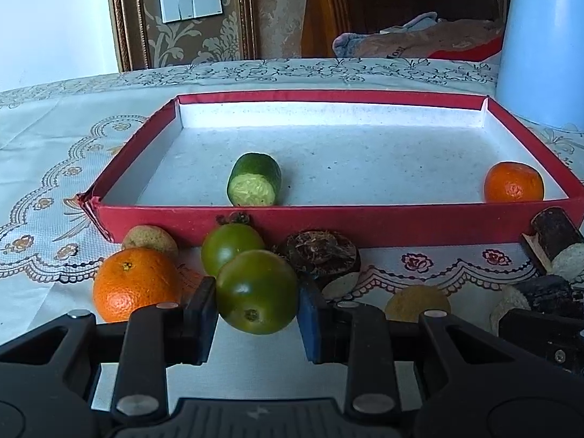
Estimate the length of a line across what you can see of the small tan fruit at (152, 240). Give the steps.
Physical span ≈ 2.8 cm
Opposite edges: (127, 234), (177, 246)
Apparent span = sqrt((177 - 127)^2 + (246 - 234)^2) = 51 px
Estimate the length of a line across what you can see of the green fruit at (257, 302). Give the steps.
Physical span ≈ 3.2 cm
Opposite edges: (257, 249), (257, 334)
Apparent span = 334 - 249 = 85 px
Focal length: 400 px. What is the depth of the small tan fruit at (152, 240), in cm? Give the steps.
Distance from the camera = focal length * physical span / apparent span = 400 * 2.8 / 51 = 22.0 cm
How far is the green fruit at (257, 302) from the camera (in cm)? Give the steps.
Distance from the camera = focal length * physical span / apparent span = 400 * 3.2 / 85 = 15.1 cm
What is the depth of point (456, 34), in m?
1.34
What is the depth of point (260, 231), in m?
0.22
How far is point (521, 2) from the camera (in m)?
0.36
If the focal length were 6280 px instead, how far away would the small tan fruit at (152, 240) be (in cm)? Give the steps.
Distance from the camera = focal length * physical span / apparent span = 6280 * 2.8 / 51 = 344.8 cm
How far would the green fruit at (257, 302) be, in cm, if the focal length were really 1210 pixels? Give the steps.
Distance from the camera = focal length * physical span / apparent span = 1210 * 3.2 / 85 = 45.6 cm
